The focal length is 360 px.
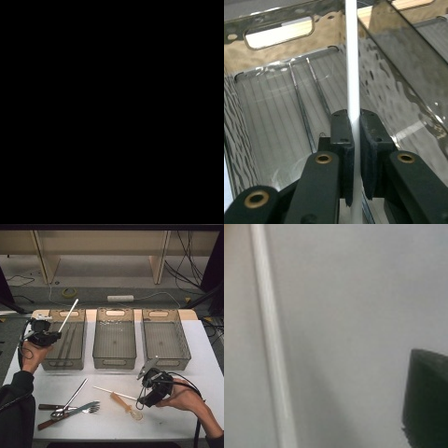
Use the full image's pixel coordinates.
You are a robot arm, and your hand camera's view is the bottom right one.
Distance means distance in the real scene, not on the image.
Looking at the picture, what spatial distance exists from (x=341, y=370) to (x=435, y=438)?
0.073 m

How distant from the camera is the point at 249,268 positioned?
15.7cm

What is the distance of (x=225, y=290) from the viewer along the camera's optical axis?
15.4cm

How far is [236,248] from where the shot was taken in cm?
15.7

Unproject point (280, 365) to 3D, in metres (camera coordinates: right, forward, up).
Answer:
(-0.024, 0.153, -0.013)

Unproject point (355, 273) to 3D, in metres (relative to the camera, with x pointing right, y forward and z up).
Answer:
(0.008, 0.165, 0.028)

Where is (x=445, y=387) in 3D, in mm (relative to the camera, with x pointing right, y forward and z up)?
(24, 85, -11)

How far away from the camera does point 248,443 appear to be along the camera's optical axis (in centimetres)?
14.7

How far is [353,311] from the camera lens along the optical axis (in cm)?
16.3

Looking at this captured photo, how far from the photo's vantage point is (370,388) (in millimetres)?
160

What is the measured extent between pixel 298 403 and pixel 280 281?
0.176 feet

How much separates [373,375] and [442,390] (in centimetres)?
7.5

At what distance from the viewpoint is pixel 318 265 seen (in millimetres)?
163

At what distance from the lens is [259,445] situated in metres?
0.148

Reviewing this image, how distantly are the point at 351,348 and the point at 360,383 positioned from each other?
1.5cm

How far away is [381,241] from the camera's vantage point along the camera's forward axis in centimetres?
17.0

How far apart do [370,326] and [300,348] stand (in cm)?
3.2

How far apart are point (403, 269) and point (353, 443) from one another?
3.11 inches
